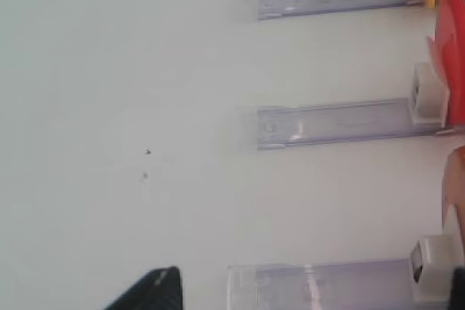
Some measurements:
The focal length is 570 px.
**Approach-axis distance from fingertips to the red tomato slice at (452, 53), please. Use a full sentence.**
Looking down the gripper's axis, the fingertips are behind the red tomato slice at (452, 53) by 236 millimetres.

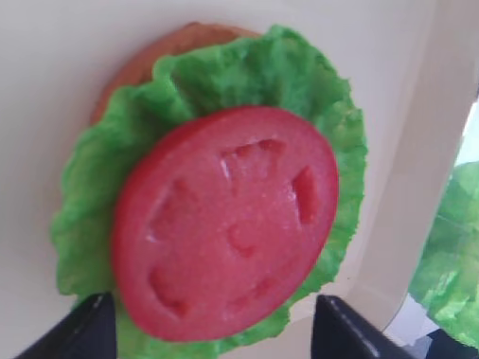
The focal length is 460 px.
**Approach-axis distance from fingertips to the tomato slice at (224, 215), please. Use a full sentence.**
Looking down the gripper's axis, the fingertips are behind the tomato slice at (224, 215) by 22 millimetres.

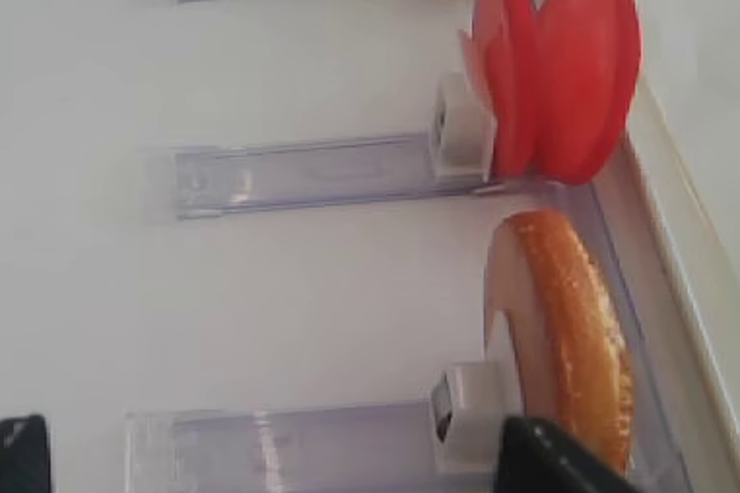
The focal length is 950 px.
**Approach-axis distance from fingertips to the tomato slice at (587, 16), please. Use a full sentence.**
Looking down the gripper's axis, the fingertips are behind the tomato slice at (587, 16) by 241 millimetres.

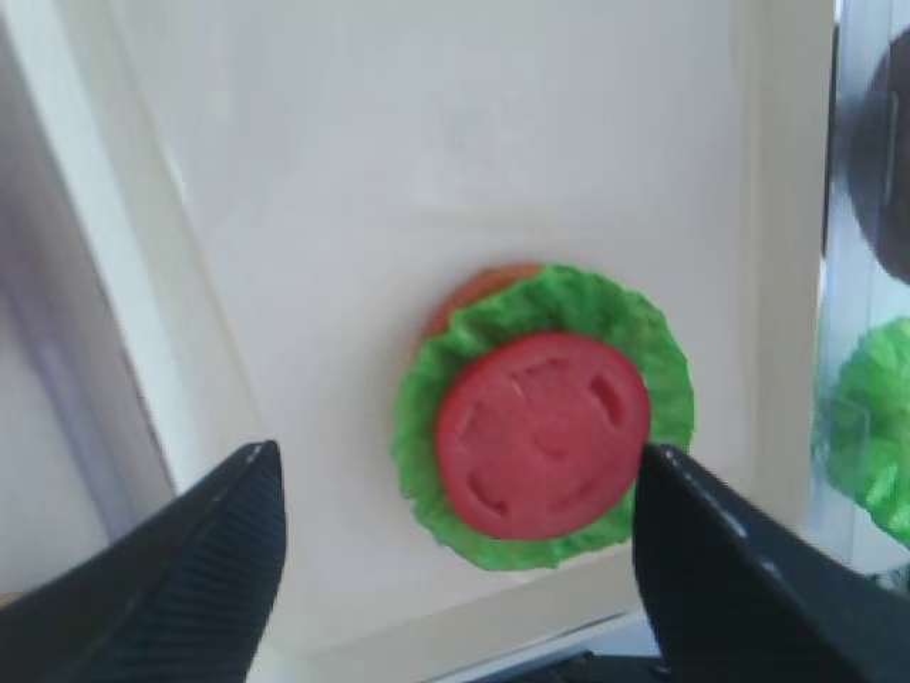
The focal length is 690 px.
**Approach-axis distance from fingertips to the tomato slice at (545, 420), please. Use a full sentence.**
Looking down the gripper's axis, the fingertips are behind the tomato slice at (545, 420) by 112 millimetres.

